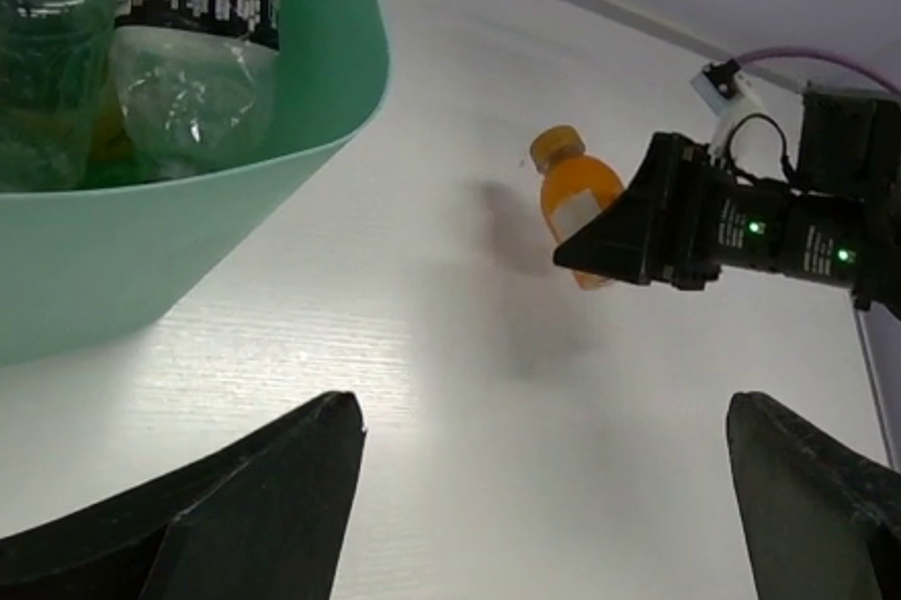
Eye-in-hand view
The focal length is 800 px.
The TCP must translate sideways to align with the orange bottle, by 0.6 inches to the right.
